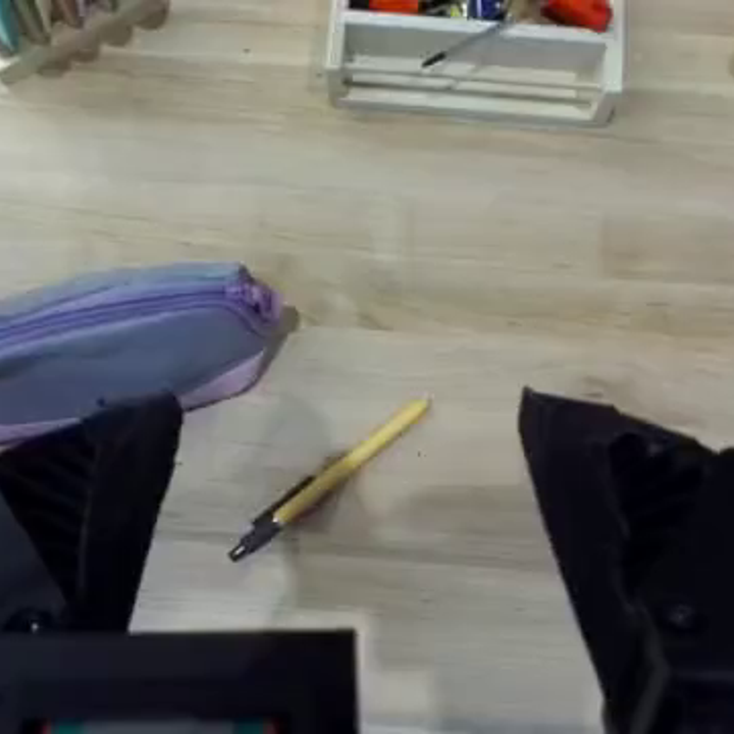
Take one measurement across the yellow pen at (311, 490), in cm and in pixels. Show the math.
Physical size ≈ 14.7 cm
Opposite edges: (228, 556), (427, 400)
Apparent size = sqrt((427 - 228)^2 + (556 - 400)^2) = 253 px
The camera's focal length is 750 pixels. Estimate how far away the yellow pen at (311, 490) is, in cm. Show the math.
Depth = focal length * physical size / apparent size = 750 * 14.7 / 253 = 43.6 cm
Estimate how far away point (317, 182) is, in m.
0.49
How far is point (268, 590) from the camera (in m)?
0.43
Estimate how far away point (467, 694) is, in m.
0.41
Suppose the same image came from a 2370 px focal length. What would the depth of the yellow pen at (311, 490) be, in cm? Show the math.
Depth = focal length * physical size / apparent size = 2370 * 14.7 / 253 = 137.7 cm
